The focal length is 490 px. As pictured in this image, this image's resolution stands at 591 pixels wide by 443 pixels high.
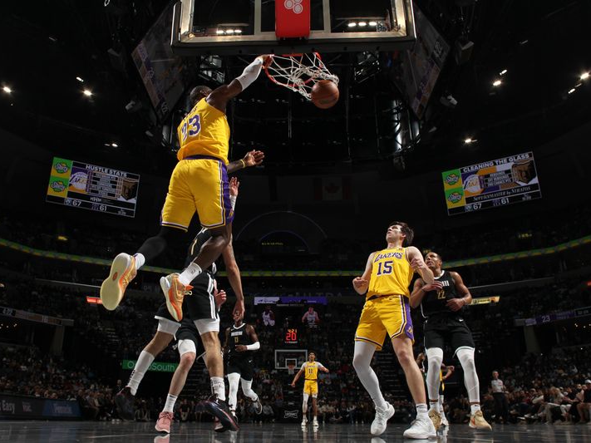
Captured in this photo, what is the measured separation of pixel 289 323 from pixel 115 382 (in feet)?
36.5

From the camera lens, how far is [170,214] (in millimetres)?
4278

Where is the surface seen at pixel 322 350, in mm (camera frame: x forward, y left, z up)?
(26555, -1437, -6970)

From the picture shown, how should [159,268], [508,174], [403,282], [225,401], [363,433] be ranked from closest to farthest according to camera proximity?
[225,401], [403,282], [363,433], [508,174], [159,268]

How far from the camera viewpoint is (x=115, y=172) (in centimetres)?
2809

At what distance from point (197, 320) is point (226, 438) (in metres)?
1.16

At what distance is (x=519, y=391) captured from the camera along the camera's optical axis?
54.7 feet

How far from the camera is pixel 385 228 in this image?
3648 centimetres

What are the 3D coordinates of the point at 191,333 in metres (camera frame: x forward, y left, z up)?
(5.63, 1.20, -1.29)

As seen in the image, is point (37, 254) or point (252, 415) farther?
point (37, 254)

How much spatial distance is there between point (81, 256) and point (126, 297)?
3.79 meters

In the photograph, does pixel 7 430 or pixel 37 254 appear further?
pixel 37 254

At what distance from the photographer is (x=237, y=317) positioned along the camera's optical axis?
204 inches

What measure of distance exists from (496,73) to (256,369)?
57.5ft

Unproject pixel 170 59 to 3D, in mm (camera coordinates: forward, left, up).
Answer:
(15414, 3933, 5112)

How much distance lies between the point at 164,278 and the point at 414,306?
159 inches

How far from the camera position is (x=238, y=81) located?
450 cm

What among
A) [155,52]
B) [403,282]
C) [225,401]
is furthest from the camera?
[155,52]

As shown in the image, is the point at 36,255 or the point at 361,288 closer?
the point at 361,288

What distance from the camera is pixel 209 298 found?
4.89 metres

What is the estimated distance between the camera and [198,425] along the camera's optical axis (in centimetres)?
1053

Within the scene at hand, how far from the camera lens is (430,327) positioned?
23.3 feet

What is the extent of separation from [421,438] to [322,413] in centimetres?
1596
